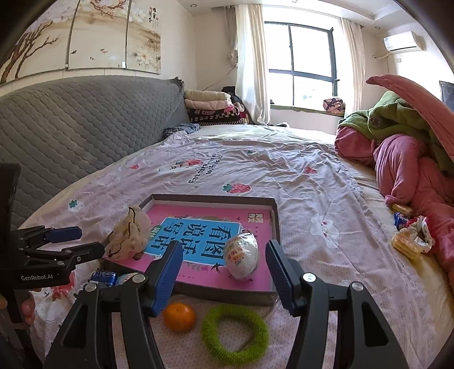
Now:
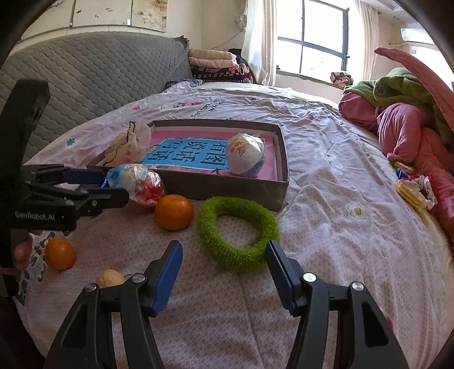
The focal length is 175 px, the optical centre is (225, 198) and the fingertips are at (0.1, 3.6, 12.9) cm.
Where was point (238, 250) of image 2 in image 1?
[234, 355]
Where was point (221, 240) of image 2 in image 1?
[221, 349]
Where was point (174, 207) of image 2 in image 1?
[181, 317]
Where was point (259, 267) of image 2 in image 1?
[251, 362]
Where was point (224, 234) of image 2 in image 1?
[224, 335]
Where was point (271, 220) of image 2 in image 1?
[261, 328]
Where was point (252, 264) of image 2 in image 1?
[245, 363]
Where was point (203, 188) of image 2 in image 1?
[204, 294]
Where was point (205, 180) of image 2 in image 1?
[206, 290]
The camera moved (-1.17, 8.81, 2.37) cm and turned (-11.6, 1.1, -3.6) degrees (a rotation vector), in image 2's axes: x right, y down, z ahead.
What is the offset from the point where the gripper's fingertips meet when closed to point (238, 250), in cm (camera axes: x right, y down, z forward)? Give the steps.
In image 1: (234, 355)
Lens distortion: too large to triangulate
Estimated depth ≈ 12.2 cm
Right of the camera ≈ 0.9 cm
Down from the camera ≈ 3.8 cm
Offset = (right, down, depth) - fingertips = (0.9, 3.8, 12.2) - (0.1, 3.6, 12.9) = (0.8, 0.2, -0.7) cm
Would the fingertips close on that exact spot? yes
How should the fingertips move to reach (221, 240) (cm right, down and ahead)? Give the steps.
In image 1: (221, 349)
Lens distortion: too large to triangulate
Estimated depth ≈ 12.7 cm
Right of the camera = (x - centre x) · depth / focal length = (221 - 225) · 12.7 / 175 = -0.3 cm
Down from the camera = (y - centre y) · depth / focal length = (240 - 198) · 12.7 / 175 = 3.0 cm
Offset = (right, down, depth) - fingertips = (-0.3, 3.0, 12.7) - (0.1, 3.6, 12.9) = (-0.4, -0.6, -0.2) cm
Would the fingertips close on that exact spot? yes
